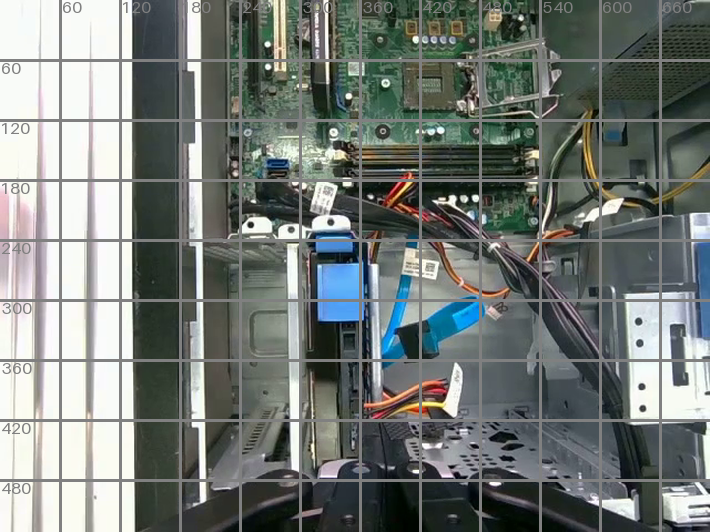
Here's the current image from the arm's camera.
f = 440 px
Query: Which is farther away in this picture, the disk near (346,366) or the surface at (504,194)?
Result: The surface at (504,194) is farther.
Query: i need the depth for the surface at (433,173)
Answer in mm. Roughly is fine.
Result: The camera is 336 millimeters from the surface at (433,173).
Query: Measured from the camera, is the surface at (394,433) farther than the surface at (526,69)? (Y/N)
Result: N.
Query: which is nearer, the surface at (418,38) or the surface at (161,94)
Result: The surface at (161,94) is closer.
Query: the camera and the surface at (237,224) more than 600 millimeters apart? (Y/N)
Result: N.
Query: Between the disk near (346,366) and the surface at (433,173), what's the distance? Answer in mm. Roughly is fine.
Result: I'd say 188 millimeters.
